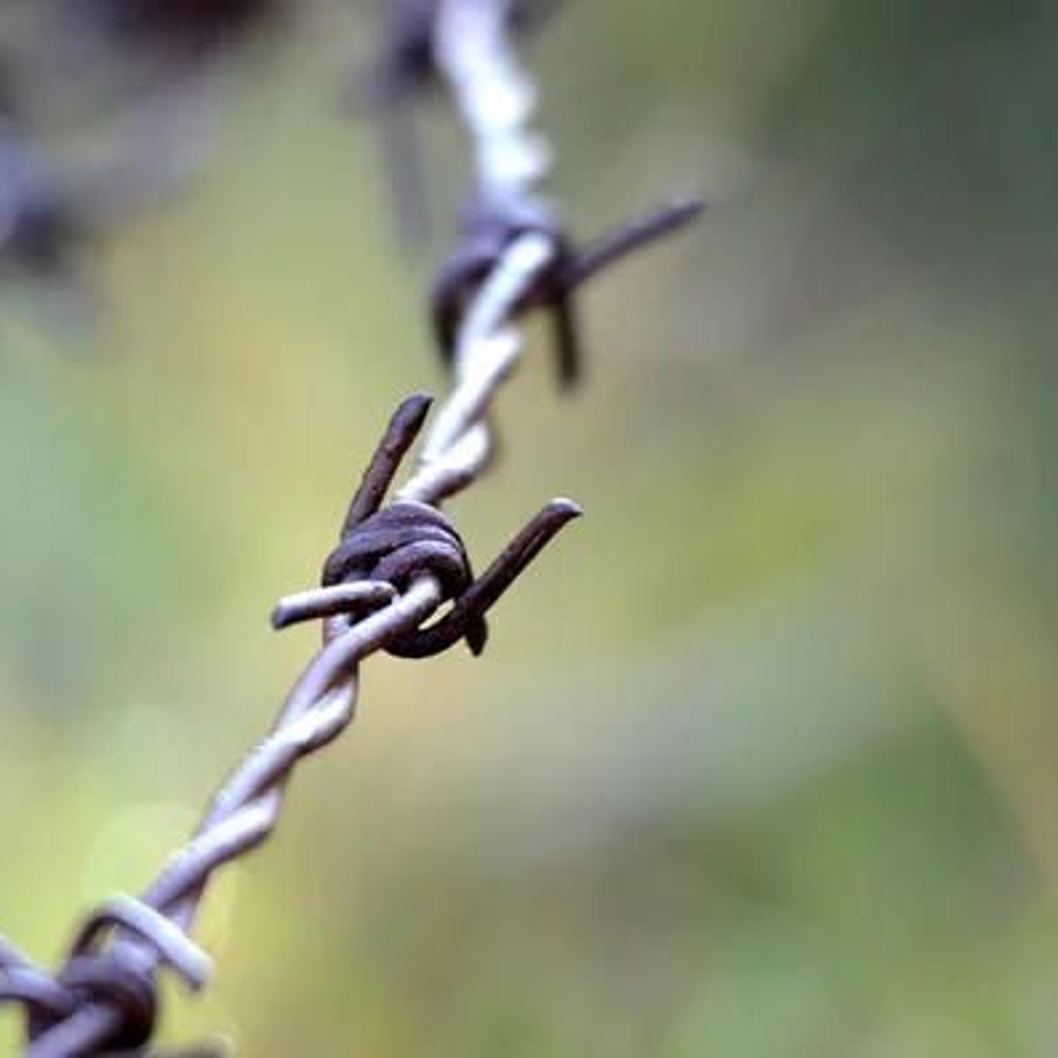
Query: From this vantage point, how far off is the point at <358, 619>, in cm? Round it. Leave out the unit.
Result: 25
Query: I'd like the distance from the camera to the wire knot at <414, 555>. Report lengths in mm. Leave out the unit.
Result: 248
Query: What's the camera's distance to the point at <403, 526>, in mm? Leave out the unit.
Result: 251
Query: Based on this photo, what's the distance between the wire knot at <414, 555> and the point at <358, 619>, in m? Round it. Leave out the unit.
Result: 0.01
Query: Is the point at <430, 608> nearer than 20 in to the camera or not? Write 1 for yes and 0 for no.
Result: 1
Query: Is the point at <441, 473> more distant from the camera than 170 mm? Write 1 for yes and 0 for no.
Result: 1
